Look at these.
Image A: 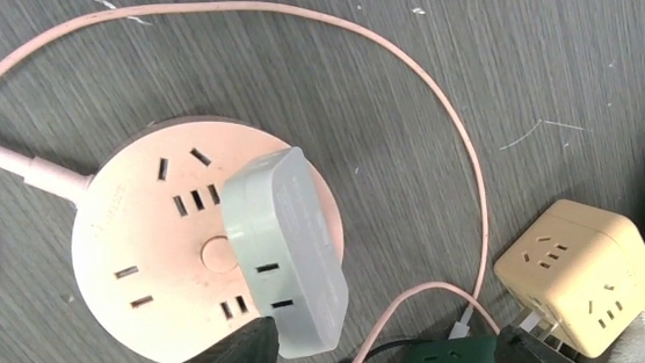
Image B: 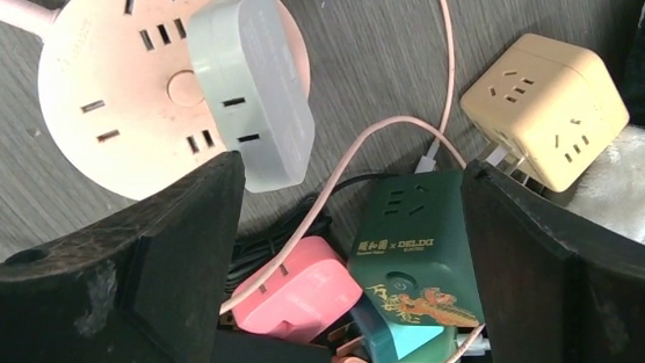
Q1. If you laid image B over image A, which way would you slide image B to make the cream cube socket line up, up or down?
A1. down

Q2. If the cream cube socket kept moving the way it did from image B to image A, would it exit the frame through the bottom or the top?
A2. the bottom

